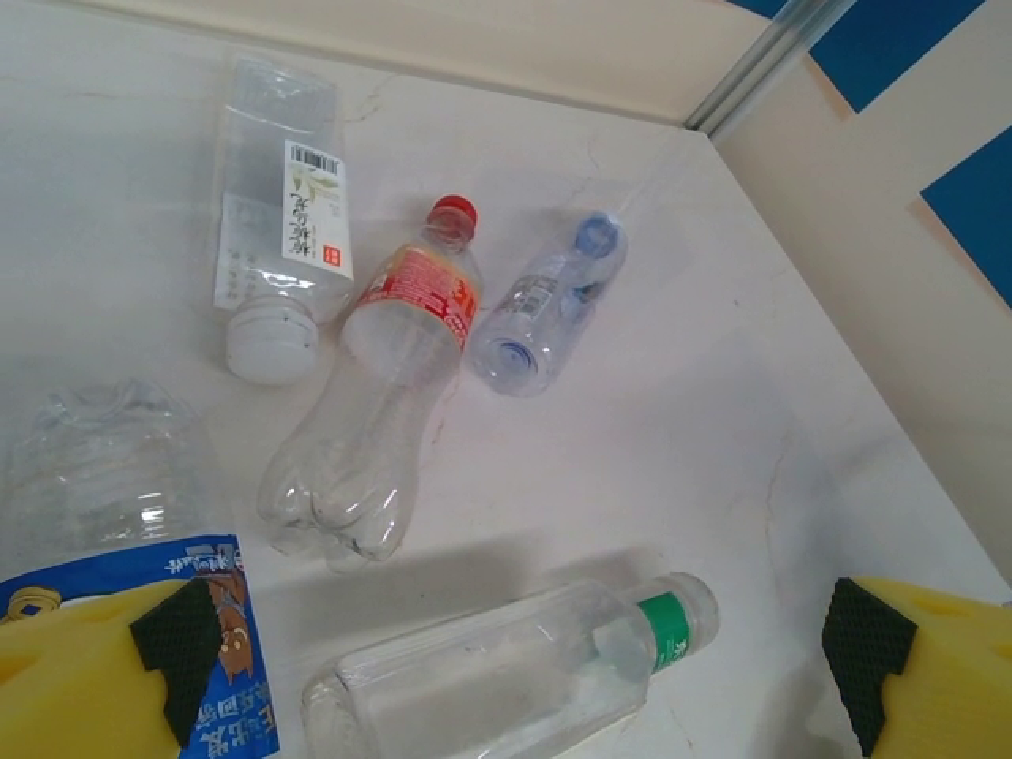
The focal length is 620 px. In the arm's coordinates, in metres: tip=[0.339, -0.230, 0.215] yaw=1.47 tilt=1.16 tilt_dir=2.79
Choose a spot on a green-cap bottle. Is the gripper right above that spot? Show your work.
Green-cap bottle: pixel (506, 672)
Spot straight below the gripper: (274, 738)
Error right in the picture: about 0.078 m
Error up in the picture: about 0.025 m
Picture right, in the arm's axes = (cos(yaw), sin(yaw)) = (cos(1.47), sin(1.47)) = (0.101, 0.995)
Picture up, in the arm's axes = (-sin(yaw), cos(yaw)) = (-0.995, 0.101)
Move = error right * picture right + error up * picture up = 0.078 * (0.101, 0.995) + 0.025 * (-0.995, 0.101) = (-0.017, 0.080) m
New position = tip + move = (0.339, -0.230) + (-0.017, 0.080) = (0.322, -0.150) m
Length of the move = sqrt((-0.017)^2 + 0.080^2) = 0.082 m
Lined up (within 0.02 m)? 0.082 >= 0.02, so no
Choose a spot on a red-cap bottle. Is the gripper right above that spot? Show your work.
Red-cap bottle: pixel (373, 411)
Spot straight below the gripper: (274, 738)
Error right in the picture: about 0.010 m
Error up in the picture: about 0.122 m
Picture right, in the arm's axes = (cos(yaw), sin(yaw)) = (cos(1.47), sin(1.47)) = (0.101, 0.995)
Picture up, in the arm's axes = (-sin(yaw), cos(yaw)) = (-0.995, 0.101)
Move = error right * picture right + error up * picture up = 0.010 * (0.101, 0.995) + 0.122 * (-0.995, 0.101) = (-0.120, 0.022) m
New position = tip + move = (0.339, -0.230) + (-0.120, 0.022) = (0.219, -0.208) m
Length of the move = sqrt((-0.120)^2 + 0.022^2) = 0.122 m
Lined up (within 0.02 m)? 0.122 >= 0.02, so no
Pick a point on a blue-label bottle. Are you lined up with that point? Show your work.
Blue-label bottle: pixel (127, 538)
Spot straight below the gripper: (274, 738)
Error right in the picture: about -0.064 m
Error up in the picture: about 0.054 m
Picture right, in the arm's axes = (cos(yaw), sin(yaw)) = (cos(1.47), sin(1.47)) = (0.101, 0.995)
Picture up, in the arm's axes = (-sin(yaw), cos(yaw)) = (-0.995, 0.101)
Move = error right * picture right + error up * picture up = -0.064 * (0.101, 0.995) + 0.054 * (-0.995, 0.101) = (-0.060, -0.058) m
New position = tip + move = (0.339, -0.230) + (-0.060, -0.058) = (0.279, -0.288) m
Length of the move = sqrt((-0.060)^2 + (-0.058)^2) = 0.083 m
Lined up (within 0.02 m)? 0.083 >= 0.02, so no
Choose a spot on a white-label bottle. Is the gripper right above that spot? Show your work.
White-label bottle: pixel (275, 214)
Spot straight below the gripper: (274, 738)
Error right in the picture: about -0.053 m
Error up in the picture: about 0.219 m
Picture right, in the arm's axes = (cos(yaw), sin(yaw)) = (cos(1.47), sin(1.47)) = (0.101, 0.995)
Picture up, in the arm's axes = (-sin(yaw), cos(yaw)) = (-0.995, 0.101)
Move = error right * picture right + error up * picture up = -0.053 * (0.101, 0.995) + 0.219 * (-0.995, 0.101) = (-0.223, -0.031) m
New position = tip + move = (0.339, -0.230) + (-0.223, -0.031) = (0.116, -0.261) m
Length of the move = sqrt((-0.223)^2 + (-0.031)^2) = 0.225 m
Lined up (within 0.02 m)? 0.225 >= 0.02, so no
